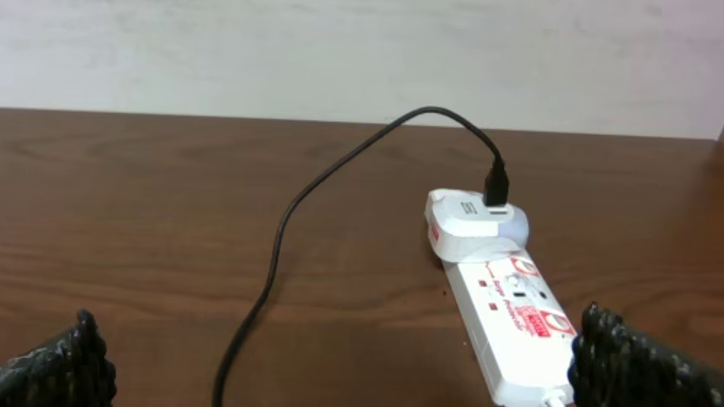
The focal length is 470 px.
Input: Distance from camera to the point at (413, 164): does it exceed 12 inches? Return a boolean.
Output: true
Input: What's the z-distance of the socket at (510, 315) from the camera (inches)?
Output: roughly 11.8 inches
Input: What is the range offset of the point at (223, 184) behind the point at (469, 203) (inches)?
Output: roughly 3.2 inches
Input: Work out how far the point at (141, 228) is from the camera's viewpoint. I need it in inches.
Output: roughly 15.3 inches
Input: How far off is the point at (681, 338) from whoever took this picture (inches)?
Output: roughly 13.1 inches
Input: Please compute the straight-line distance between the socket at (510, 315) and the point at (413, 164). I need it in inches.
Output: roughly 10.1 inches
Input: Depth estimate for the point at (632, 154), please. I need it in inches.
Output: roughly 23.5 inches
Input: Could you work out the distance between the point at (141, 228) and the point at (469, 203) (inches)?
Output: roughly 10.8 inches
